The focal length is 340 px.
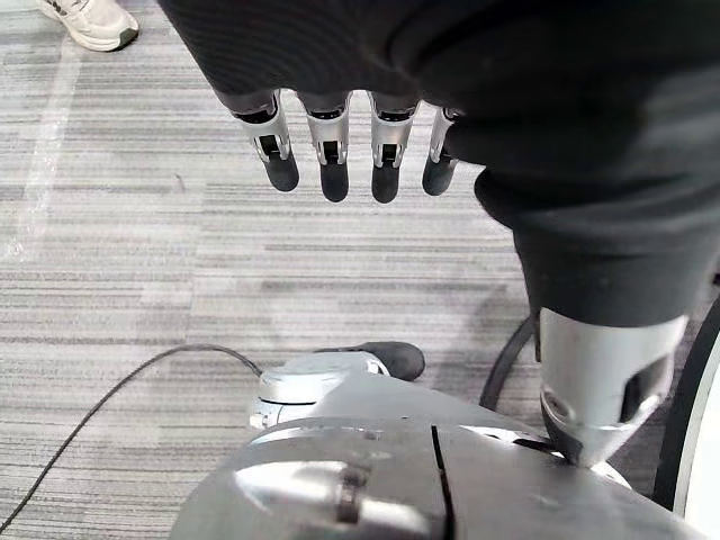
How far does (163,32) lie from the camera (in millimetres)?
677

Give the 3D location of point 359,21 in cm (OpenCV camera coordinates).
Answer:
(-0.2, -4.7, 6.2)

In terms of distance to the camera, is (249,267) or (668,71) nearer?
(668,71)

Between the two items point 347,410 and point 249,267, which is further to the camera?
point 249,267

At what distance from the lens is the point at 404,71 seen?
0.213ft

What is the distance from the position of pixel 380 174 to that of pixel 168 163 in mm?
605

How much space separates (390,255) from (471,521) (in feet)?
1.75

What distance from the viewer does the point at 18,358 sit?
57.6cm

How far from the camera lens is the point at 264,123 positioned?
13.0cm

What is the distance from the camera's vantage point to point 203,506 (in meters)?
0.09

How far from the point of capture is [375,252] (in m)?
0.60

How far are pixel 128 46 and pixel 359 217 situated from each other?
58.3 cm

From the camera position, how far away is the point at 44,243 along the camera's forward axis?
60.8cm

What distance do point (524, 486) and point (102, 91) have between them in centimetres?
90.1

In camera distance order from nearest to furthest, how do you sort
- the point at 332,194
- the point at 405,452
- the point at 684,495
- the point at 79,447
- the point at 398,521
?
1. the point at 398,521
2. the point at 405,452
3. the point at 332,194
4. the point at 684,495
5. the point at 79,447

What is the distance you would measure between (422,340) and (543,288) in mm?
518

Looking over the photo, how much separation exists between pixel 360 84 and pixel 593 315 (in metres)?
0.07

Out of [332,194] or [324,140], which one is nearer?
[324,140]

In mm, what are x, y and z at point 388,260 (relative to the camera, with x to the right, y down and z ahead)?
(34, -35, 596)

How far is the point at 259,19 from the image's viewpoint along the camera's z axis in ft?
0.22

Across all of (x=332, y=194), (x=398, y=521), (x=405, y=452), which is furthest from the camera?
(x=332, y=194)

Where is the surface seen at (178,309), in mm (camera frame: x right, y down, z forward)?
(-328, 50, 585)

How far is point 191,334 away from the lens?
0.58 meters
